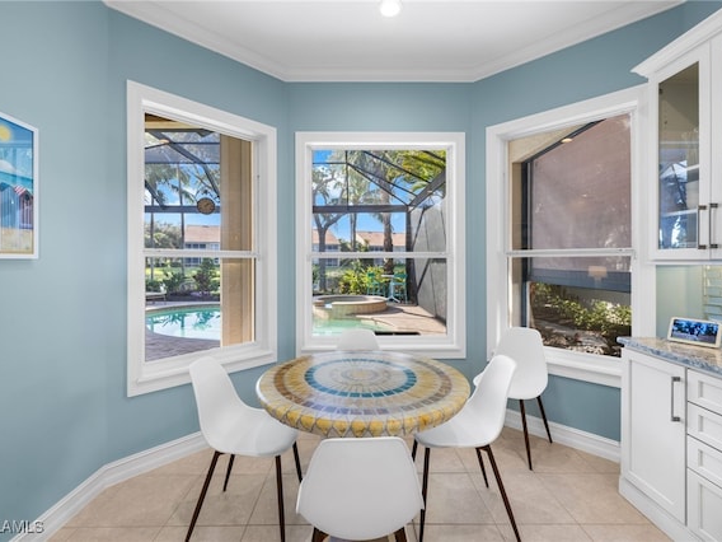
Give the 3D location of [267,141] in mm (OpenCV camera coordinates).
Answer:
(-781, -1078, 2820)

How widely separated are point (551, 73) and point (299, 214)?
2.24 metres

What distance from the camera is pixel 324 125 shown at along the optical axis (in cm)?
290

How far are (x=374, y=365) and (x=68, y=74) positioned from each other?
2.33m

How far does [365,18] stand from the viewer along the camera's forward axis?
2.29 m

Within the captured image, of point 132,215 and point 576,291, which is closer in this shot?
point 132,215

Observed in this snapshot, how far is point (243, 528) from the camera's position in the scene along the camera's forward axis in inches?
67.9

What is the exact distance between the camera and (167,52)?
2.30 metres

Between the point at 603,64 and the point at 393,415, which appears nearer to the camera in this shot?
the point at 393,415

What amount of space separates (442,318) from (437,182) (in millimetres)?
1234

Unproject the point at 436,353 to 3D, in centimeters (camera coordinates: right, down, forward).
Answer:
(66, 71, 292)

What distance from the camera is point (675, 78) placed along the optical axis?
1.78 m

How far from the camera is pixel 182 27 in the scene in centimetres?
232

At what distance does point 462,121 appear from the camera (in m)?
2.91

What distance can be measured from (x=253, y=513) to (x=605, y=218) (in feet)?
9.75

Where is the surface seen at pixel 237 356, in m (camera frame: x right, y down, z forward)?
(-0.98, 0.68, 2.66)

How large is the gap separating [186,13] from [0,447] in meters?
2.64

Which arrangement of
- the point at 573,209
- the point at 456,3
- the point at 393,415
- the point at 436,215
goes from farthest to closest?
the point at 436,215, the point at 573,209, the point at 456,3, the point at 393,415

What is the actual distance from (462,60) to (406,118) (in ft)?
2.05

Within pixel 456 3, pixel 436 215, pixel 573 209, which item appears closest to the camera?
pixel 456 3

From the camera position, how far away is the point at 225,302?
2.77m

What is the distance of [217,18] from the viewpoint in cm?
230
